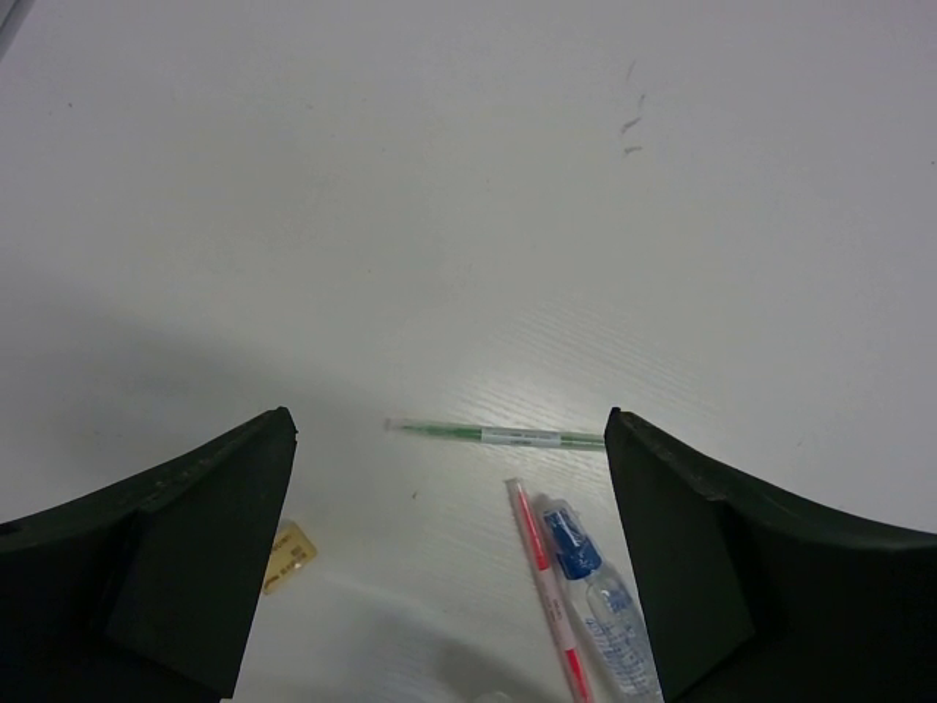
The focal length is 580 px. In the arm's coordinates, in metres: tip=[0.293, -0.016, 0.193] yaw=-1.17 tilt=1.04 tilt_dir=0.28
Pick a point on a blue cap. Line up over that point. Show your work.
Blue cap: pixel (577, 555)
Where the gripper would land: (397, 434)
Offset right in the image ≈ 0.098 m
Offset up in the image ≈ -0.068 m
Image right, in the arm's axes = (cos(yaw), sin(yaw)) = (cos(-1.17), sin(-1.17)) = (0.390, -0.921)
Image up, in the arm's axes = (-sin(yaw), cos(yaw)) = (0.921, 0.390)
Move = offset right * image right + offset up * image up = 0.098 * (0.390, -0.921) + (-0.068) * (0.921, 0.390) = (-0.024, -0.117) m
New position = tip + move = (0.293, -0.016) + (-0.024, -0.117) = (0.269, -0.133) m
Distance to move = sqrt((-0.024)^2 + (-0.117)^2) = 0.119 m
Lined up before moving (within 0.02 m)? 0.119 >= 0.02, so no
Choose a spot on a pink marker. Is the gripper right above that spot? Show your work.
Pink marker: pixel (548, 586)
Where the gripper would land: (397, 434)
Offset right in the image ≈ 0.088 m
Offset up in the image ≈ -0.088 m
Image right, in the arm's axes = (cos(yaw), sin(yaw)) = (cos(-1.17), sin(-1.17)) = (0.390, -0.921)
Image up, in the arm's axes = (-sin(yaw), cos(yaw)) = (0.921, 0.390)
Move = offset right * image right + offset up * image up = 0.088 * (0.390, -0.921) + (-0.088) * (0.921, 0.390) = (-0.047, -0.115) m
New position = tip + move = (0.293, -0.016) + (-0.047, -0.115) = (0.246, -0.131) m
Distance to move = sqrt((-0.047)^2 + (-0.115)^2) = 0.124 m
Lined up (within 0.02 m)? 0.124 >= 0.02, so no
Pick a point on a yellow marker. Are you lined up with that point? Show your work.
Yellow marker: pixel (290, 552)
Where the gripper would land: (397, 434)
Offset right in the image ≈ -0.057 m
Offset up in the image ≈ -0.063 m
Image right, in the arm's axes = (cos(yaw), sin(yaw)) = (cos(-1.17), sin(-1.17)) = (0.390, -0.921)
Image up, in the arm's axes = (-sin(yaw), cos(yaw)) = (0.921, 0.390)
Move = offset right * image right + offset up * image up = -0.057 * (0.390, -0.921) + (-0.063) * (0.921, 0.390) = (-0.080, 0.028) m
New position = tip + move = (0.293, -0.016) + (-0.080, 0.028) = (0.213, 0.012) m
Distance to move = sqrt((-0.080)^2 + 0.028^2) = 0.085 m
Lined up (within 0.02 m)? 0.085 >= 0.02, so no
